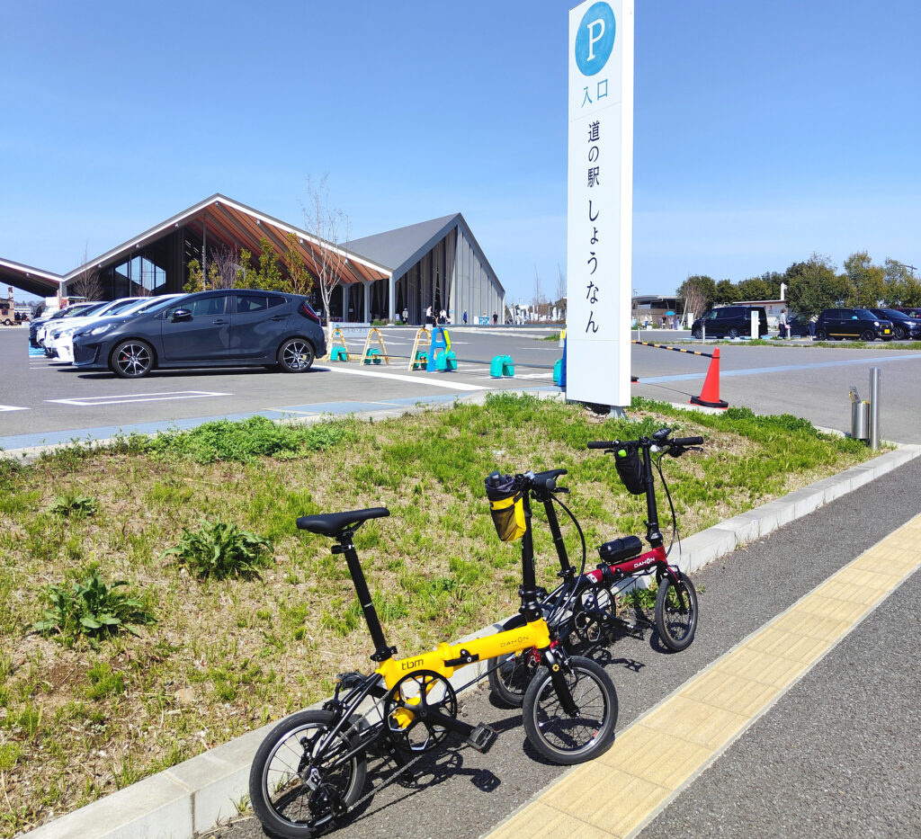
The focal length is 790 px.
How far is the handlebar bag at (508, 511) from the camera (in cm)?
327.5
